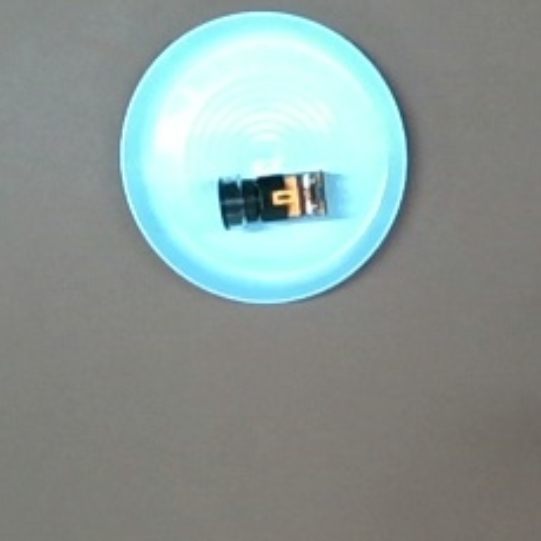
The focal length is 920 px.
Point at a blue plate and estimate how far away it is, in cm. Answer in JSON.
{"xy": [250, 95], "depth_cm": 58.9}
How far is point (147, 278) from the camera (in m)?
0.616
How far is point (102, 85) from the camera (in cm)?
59.7
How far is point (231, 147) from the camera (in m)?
0.595
